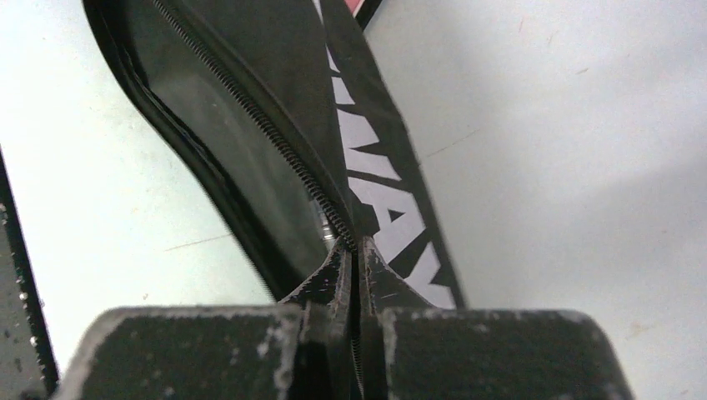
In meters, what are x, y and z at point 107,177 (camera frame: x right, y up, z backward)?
(-0.190, 0.018, -0.271)

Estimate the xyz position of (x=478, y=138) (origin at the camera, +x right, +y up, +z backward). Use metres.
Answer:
(0.099, 0.051, -0.294)

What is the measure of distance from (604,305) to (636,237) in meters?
0.06

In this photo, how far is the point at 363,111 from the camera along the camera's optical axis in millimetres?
257

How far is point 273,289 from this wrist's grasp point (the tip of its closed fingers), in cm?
14.6

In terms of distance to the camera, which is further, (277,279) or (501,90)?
(501,90)

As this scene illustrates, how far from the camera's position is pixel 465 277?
28.4 cm

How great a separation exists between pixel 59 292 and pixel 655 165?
48.7cm

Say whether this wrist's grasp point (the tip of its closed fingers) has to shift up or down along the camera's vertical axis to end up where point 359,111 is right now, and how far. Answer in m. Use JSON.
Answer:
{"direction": "up", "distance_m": 0.081}

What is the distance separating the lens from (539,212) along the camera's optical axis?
0.29m

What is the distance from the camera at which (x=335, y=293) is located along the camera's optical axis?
3.42 inches

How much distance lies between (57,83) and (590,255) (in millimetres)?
445

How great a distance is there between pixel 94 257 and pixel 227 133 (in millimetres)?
137

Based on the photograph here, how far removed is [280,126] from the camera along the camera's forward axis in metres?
0.11

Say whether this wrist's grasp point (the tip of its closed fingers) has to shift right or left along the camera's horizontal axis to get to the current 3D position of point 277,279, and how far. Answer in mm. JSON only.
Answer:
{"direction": "left", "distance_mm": 59}

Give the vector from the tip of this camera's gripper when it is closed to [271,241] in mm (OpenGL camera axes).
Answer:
(-64, -13, -123)

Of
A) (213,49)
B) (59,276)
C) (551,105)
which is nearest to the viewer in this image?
(213,49)

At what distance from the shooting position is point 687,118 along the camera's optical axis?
0.31 metres

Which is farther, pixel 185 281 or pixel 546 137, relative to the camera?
pixel 546 137

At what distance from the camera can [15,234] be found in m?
0.26

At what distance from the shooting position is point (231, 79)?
0.11 m

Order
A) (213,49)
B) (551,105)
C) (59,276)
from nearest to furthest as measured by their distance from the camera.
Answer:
(213,49)
(59,276)
(551,105)

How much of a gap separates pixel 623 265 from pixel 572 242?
0.05m

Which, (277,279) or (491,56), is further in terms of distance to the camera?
(491,56)

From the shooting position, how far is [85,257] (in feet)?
0.87

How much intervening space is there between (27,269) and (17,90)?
13.6 centimetres

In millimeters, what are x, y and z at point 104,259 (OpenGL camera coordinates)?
(-189, -44, -266)
